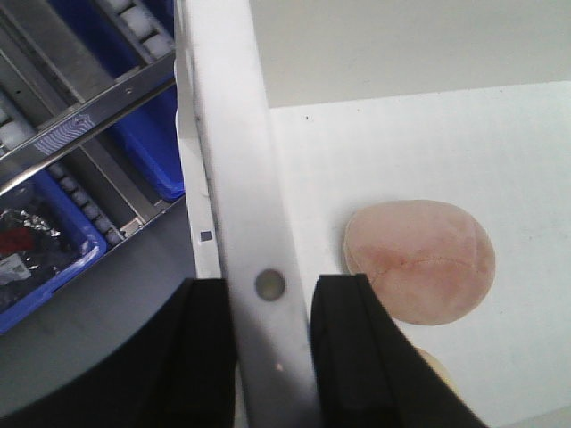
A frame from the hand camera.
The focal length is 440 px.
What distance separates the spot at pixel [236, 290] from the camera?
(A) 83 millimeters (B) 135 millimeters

A

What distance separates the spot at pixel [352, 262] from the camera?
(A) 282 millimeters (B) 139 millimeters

A

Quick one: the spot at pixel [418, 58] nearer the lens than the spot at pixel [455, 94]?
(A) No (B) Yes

B

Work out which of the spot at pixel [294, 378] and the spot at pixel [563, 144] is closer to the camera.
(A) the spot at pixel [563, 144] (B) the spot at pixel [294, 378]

B

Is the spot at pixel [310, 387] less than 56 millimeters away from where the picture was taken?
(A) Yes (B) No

B

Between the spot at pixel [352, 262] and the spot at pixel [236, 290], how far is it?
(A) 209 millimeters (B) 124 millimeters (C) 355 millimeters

A

